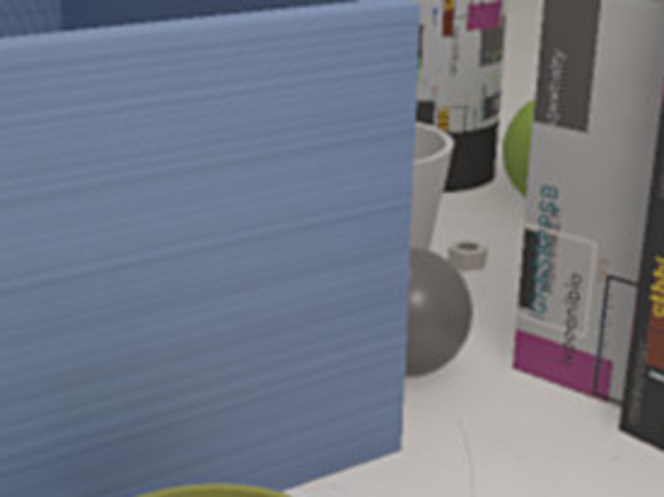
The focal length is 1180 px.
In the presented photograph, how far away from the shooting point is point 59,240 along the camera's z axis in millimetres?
346

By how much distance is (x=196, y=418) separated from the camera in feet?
1.29

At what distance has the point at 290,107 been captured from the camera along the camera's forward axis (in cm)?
37.8

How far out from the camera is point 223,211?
0.38m

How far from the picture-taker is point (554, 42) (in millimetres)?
465

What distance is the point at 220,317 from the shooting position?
387mm
